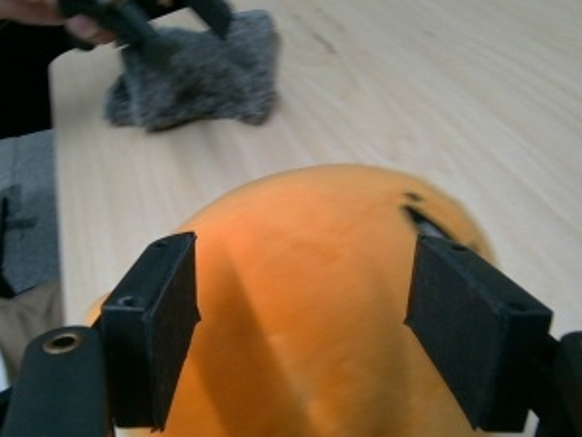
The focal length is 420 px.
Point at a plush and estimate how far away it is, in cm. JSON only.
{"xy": [308, 339], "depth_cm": 9.3}
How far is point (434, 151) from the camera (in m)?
0.284
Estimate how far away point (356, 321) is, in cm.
9.5
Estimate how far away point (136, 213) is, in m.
0.303
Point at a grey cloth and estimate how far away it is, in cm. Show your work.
Position in the image: (198, 74)
Edges: (120, 77), (274, 65)
Size in the image = sqrt((274 - 120)^2 + (77 - 65)^2) = 154 px
Actual size: about 13.3 cm
Depth = focal length * actual size / size in the image = 420 * 13.3 / 154 = 36.3 cm
